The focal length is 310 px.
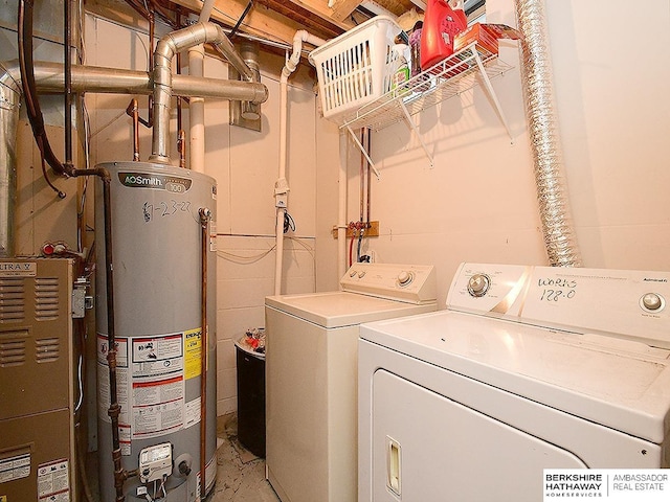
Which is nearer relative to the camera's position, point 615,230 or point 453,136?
point 615,230

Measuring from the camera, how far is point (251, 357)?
68.6 inches

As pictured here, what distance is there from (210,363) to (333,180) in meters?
1.53

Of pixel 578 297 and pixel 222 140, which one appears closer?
pixel 578 297

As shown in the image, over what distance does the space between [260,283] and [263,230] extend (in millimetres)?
413

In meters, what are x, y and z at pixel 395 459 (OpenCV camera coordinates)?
(0.17, 0.59, 0.87)

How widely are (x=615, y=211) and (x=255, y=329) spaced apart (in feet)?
6.37

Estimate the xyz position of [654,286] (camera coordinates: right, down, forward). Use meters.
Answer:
(0.84, 0.09, 0.80)

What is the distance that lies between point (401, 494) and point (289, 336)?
0.70 metres

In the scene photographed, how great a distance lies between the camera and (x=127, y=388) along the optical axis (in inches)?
49.2

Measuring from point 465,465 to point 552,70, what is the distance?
54.1 inches

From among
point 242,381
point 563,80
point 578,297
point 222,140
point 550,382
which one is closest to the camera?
point 550,382

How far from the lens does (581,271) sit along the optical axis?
950mm

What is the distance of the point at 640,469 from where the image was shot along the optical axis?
0.46m

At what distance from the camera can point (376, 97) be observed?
149cm

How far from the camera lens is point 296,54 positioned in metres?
2.01

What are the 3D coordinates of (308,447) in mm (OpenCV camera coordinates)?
(-107, 787, 1224)

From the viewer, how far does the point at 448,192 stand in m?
1.55

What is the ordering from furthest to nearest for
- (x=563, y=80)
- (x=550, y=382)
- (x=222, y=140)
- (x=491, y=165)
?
(x=222, y=140)
(x=491, y=165)
(x=563, y=80)
(x=550, y=382)

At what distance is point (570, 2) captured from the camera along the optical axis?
1137 millimetres

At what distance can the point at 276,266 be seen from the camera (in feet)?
7.27

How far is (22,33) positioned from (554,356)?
6.66 ft

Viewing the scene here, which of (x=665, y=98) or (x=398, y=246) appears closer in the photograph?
(x=665, y=98)
